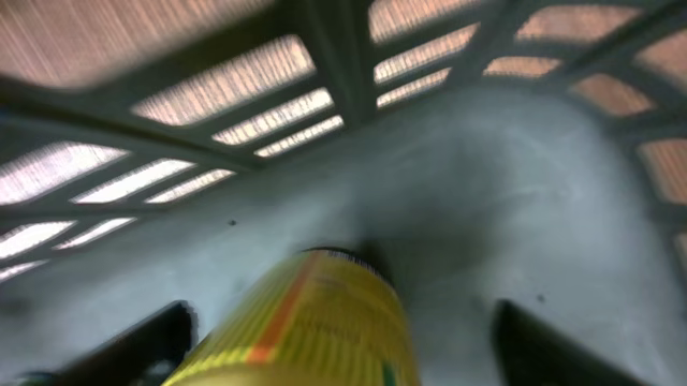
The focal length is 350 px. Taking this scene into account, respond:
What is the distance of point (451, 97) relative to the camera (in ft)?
0.390

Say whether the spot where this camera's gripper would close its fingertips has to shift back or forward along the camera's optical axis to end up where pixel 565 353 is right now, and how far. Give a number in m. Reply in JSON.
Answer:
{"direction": "back", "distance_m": 0.032}

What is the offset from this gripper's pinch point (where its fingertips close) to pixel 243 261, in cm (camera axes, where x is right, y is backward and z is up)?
(-3.7, -3.5, 0.8)

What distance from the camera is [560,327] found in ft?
0.407

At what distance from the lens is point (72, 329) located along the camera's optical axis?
140 millimetres

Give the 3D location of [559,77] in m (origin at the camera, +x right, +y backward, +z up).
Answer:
(0.069, -0.110, 0.037)

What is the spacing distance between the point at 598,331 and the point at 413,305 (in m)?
0.066

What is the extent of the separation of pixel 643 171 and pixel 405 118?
7.7 cm

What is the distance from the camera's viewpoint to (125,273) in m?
0.135

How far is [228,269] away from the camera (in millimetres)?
131

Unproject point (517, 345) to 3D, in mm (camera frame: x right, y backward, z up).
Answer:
(39, -77, -34)

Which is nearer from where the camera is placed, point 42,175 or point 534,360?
point 534,360

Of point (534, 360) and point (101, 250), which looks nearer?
point (534, 360)

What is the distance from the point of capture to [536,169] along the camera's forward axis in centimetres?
11.9

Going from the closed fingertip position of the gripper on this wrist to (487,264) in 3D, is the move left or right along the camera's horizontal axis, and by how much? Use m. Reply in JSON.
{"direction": "right", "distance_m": 0.052}

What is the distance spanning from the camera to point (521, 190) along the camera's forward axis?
12.0 centimetres

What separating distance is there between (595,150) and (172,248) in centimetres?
15.3

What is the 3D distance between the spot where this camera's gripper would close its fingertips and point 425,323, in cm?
4.8

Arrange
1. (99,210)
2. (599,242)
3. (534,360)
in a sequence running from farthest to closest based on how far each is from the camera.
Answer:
(599,242) > (99,210) > (534,360)

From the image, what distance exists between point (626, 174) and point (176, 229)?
0.157m

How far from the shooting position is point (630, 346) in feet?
0.399

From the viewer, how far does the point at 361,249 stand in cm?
12.7

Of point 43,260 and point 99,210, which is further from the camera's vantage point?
point 43,260

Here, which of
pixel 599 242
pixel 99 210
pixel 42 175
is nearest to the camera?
pixel 99 210

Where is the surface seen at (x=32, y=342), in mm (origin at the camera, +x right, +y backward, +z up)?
(-128, -142, -61)

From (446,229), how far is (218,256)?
0.084m
